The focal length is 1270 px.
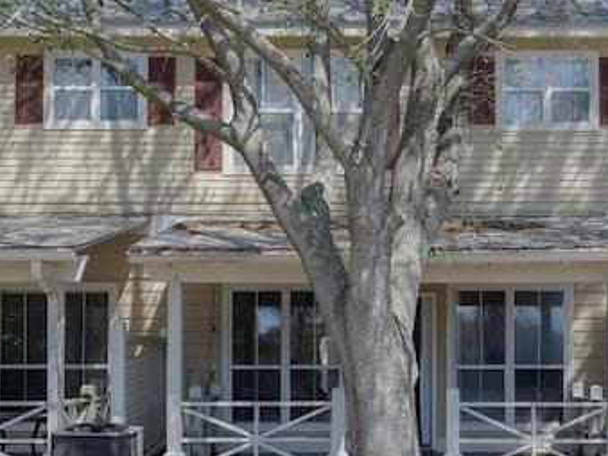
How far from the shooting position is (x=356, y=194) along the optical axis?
10.7 m

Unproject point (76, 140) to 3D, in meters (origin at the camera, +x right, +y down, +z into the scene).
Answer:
(-2.80, -1.07, 15.89)

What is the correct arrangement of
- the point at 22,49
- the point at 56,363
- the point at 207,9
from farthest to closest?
the point at 22,49 > the point at 56,363 > the point at 207,9

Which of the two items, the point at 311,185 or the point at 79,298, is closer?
the point at 311,185

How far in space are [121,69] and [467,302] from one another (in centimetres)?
663

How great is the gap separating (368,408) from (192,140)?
242 inches

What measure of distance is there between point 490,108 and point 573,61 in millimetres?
1175

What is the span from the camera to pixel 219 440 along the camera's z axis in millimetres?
13007

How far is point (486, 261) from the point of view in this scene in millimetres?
13027

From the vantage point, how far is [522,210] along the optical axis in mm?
15432

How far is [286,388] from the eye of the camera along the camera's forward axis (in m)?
15.8

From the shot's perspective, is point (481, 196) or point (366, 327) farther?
point (481, 196)

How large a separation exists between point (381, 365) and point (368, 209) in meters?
1.31

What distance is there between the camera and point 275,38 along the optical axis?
1547 cm

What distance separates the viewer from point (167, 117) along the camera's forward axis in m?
15.9

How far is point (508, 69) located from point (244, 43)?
503cm

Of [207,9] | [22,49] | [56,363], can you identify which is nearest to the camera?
[207,9]

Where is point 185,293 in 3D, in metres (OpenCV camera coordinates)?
(-1.46, 0.81, 15.87)

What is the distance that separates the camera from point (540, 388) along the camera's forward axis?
15544 millimetres

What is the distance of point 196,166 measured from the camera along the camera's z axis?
51.7 feet

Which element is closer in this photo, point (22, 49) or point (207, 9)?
point (207, 9)

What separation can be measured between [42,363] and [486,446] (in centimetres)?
565

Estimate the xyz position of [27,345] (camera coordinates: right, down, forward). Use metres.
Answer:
(-3.46, 1.48, 16.27)
